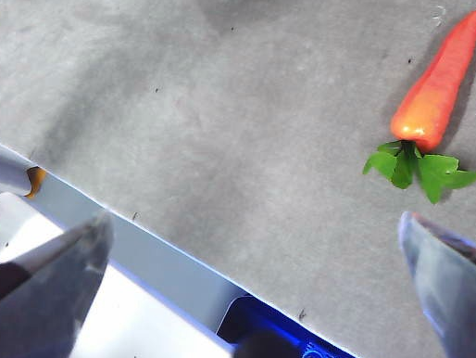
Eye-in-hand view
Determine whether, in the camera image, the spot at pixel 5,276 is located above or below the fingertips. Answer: below
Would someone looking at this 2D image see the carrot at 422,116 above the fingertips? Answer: yes
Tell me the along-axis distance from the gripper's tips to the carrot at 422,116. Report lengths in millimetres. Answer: 205mm
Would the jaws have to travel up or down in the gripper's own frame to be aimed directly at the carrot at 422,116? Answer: down
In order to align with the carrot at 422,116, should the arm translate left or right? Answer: right
